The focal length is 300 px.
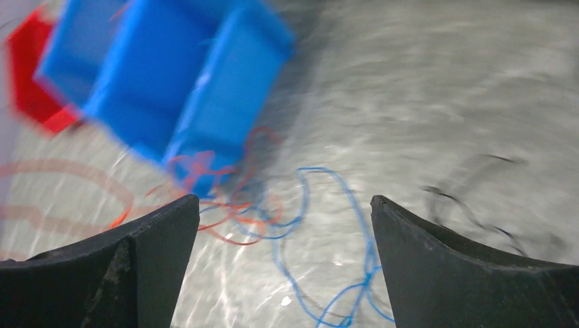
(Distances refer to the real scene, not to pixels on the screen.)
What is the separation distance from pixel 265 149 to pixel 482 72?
244 millimetres

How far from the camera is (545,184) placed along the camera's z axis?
250 mm

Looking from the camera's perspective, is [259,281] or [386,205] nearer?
[386,205]

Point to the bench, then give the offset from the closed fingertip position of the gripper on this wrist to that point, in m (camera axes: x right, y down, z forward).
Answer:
[423, 102], offset (0.136, -0.080, 0.150)

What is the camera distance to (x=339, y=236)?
0.32 metres

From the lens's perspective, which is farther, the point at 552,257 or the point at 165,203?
the point at 165,203

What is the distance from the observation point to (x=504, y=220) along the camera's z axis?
25.9cm

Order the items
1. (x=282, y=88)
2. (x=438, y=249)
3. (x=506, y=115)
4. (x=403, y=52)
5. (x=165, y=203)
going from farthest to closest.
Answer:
(x=165, y=203), (x=282, y=88), (x=403, y=52), (x=506, y=115), (x=438, y=249)

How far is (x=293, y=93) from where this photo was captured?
364 millimetres

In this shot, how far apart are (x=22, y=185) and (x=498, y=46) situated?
850mm

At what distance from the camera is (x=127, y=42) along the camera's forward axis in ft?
1.11

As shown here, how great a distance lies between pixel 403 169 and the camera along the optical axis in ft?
0.98

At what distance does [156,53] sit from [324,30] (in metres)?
0.21

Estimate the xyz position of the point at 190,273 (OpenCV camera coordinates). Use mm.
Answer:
(-142, 150, 399)

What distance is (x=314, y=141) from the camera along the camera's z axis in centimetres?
34.5

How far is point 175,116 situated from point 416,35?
334 millimetres

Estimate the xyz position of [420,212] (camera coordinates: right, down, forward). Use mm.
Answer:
(122, 48, 288)

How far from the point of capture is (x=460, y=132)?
0.28 metres
